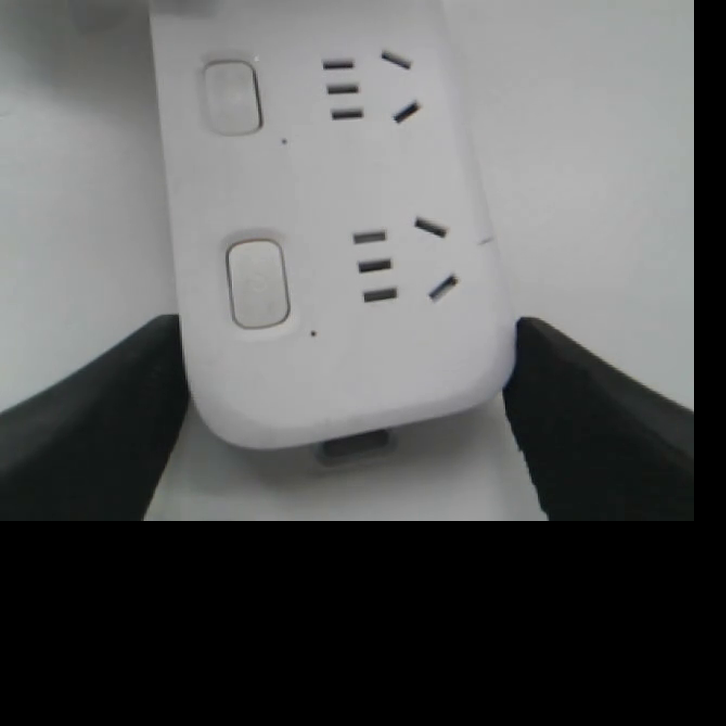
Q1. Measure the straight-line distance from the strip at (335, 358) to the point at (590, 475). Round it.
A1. 5 cm

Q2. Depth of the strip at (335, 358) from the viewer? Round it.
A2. 10 cm

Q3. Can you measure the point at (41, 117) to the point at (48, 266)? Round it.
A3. 4 cm

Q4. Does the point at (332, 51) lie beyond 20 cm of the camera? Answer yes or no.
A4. no

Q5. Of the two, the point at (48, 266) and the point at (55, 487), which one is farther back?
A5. the point at (48, 266)

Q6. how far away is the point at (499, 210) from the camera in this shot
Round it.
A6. 15 cm

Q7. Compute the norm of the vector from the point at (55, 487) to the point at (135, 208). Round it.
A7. 8 cm

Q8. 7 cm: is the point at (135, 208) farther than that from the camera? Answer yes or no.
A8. yes

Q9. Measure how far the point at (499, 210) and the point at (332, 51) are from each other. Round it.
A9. 7 cm

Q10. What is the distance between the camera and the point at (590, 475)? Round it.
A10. 9 cm

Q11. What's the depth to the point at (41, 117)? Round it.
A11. 13 cm

